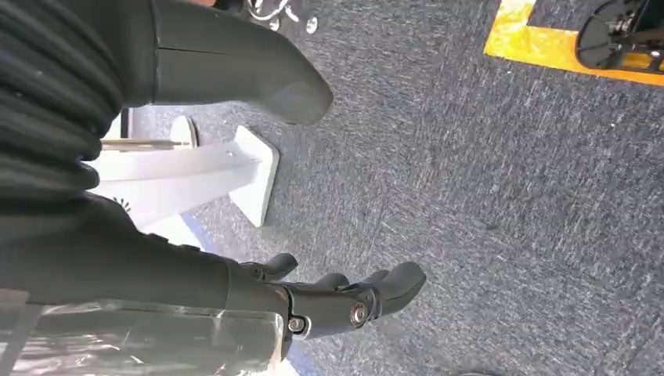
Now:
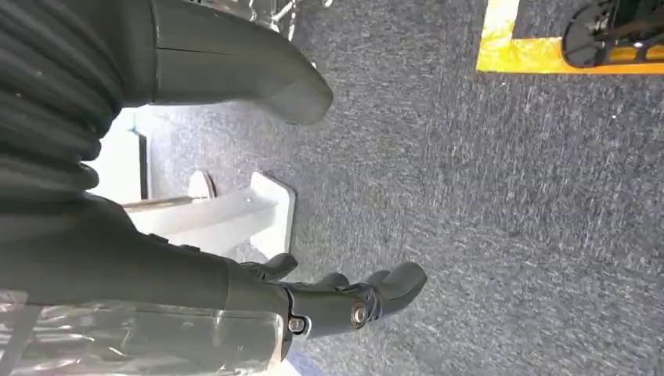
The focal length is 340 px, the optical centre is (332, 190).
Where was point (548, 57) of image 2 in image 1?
[560, 51]
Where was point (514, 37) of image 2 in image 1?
[530, 23]
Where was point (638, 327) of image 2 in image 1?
[589, 331]
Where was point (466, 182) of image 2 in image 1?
[453, 169]
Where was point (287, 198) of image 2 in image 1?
[271, 157]
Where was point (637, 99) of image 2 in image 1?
[640, 111]
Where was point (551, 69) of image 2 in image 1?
[560, 64]
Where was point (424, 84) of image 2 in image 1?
[427, 59]
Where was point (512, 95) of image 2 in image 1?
[515, 86]
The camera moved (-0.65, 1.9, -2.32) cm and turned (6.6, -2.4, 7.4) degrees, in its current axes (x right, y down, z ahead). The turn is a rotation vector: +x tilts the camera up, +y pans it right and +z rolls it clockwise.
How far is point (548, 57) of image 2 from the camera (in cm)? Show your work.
Match in image 1: (560, 51)
Lens distortion: small
Without the rotation = (560, 51) rotated by (-6.6, 2.4, -7.4) degrees = (553, 63)
Shift in y = 63 - 57 = 6 px, too small to triangulate
Depth ≈ 61.1 cm
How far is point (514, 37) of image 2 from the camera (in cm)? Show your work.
Match in image 1: (530, 23)
Lens distortion: small
Without the rotation = (530, 23) rotated by (-6.6, 2.4, -7.4) degrees = (518, 42)
Shift in y = 42 - 37 = 5 px, too small to triangulate
Depth ≈ 64.9 cm
